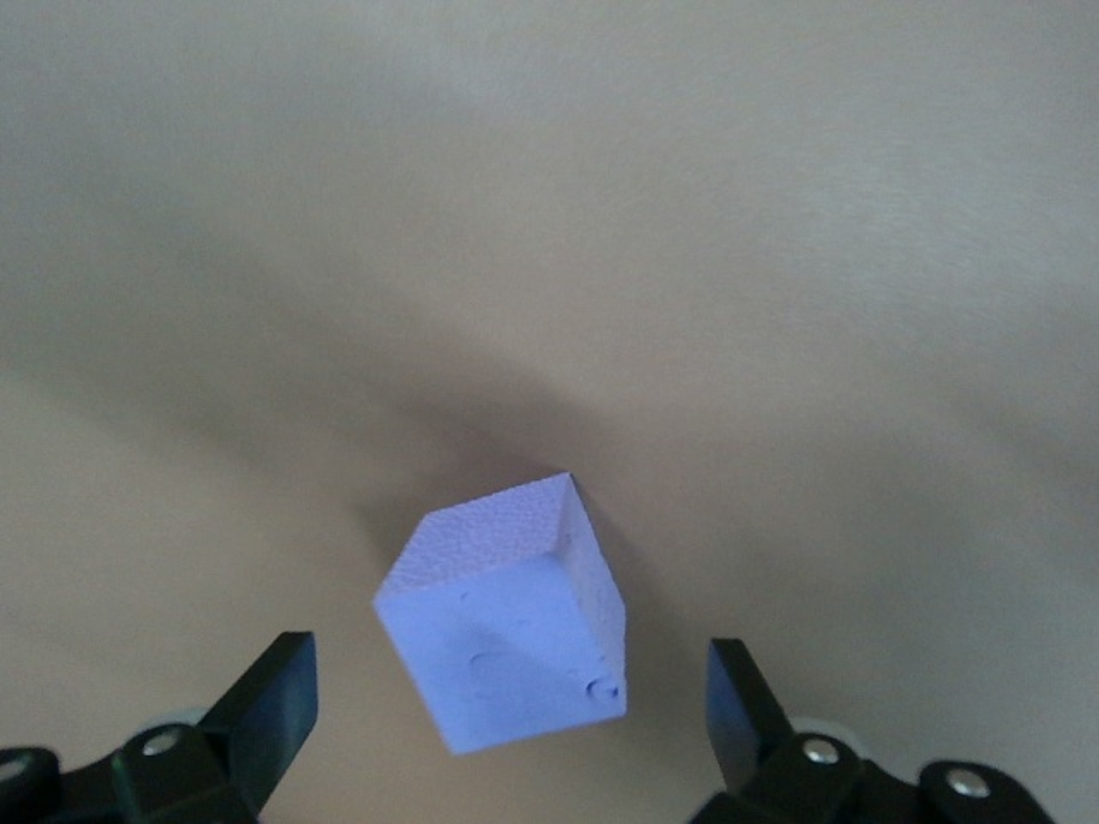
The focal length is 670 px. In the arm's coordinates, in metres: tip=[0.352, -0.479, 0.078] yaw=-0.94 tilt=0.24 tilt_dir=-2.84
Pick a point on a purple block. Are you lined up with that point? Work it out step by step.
Purple block: pixel (507, 625)
Going straight down, the gripper lands at: (526, 606)
Error right in the picture ≈ -0.006 m
Error up in the picture ≈ -0.007 m
Picture right, in the arm's axes = (cos(yaw), sin(yaw)) = (cos(-0.94), sin(-0.94)) = (0.590, -0.808)
Picture up, in the arm's axes = (-sin(yaw), cos(yaw)) = (0.808, 0.590)
Move = error right × picture right + error up × picture up = -0.006 × (0.590, -0.808) + (-0.007) × (0.808, 0.590) = (-0.009, 0.001) m
Target = tip + move = (0.352, -0.479) + (-0.009, 0.001) = (0.343, -0.478) m
Distance to move = √((-0.009)² + 0.001²) = 0.009 m
Lined up (within 0.02 m)? 0.009 < 0.02, so yes
